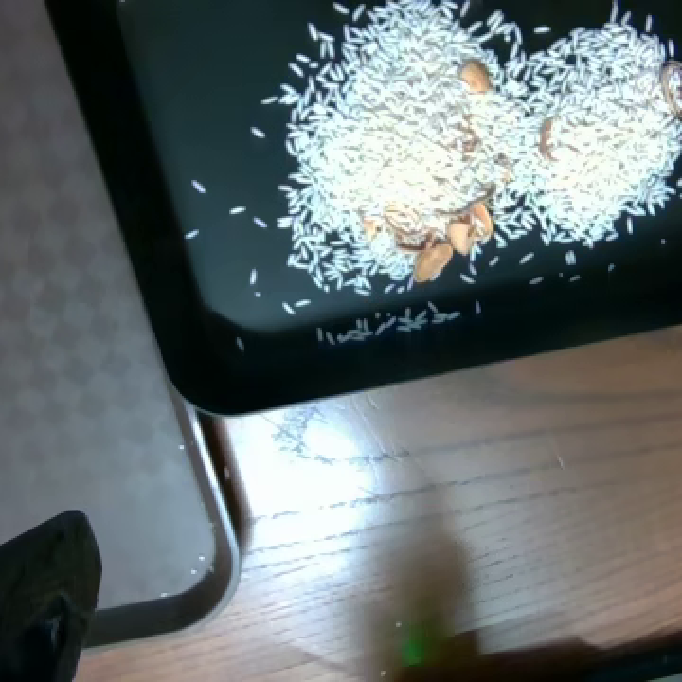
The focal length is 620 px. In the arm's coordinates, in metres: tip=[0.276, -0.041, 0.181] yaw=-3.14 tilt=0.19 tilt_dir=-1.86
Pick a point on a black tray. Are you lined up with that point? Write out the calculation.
Black tray: pixel (180, 55)
Where the gripper would land: (367, 311)
Error right in the picture ≈ -0.076 m
Error up in the picture ≈ 0.106 m
Picture right, in the arm's axes = (cos(yaw), sin(yaw)) = (cos(-3.14), sin(-3.14)) = (-1.000, -0.002)
Picture up, in the arm's axes = (-sin(yaw), cos(yaw)) = (0.002, -1.000)
Move = error right × picture right + error up × picture up = -0.076 × (-1.000, -0.002) + 0.106 × (0.002, -1.000) = (0.076, -0.106) m
Goal = tip + move = (0.276, -0.041) + (0.076, -0.106) = (0.352, -0.147) m
Length of the move = √(0.076² + (-0.106)²) = 0.130 m
Lined up (within 0.02 m)? 0.130 ≥ 0.02, so no
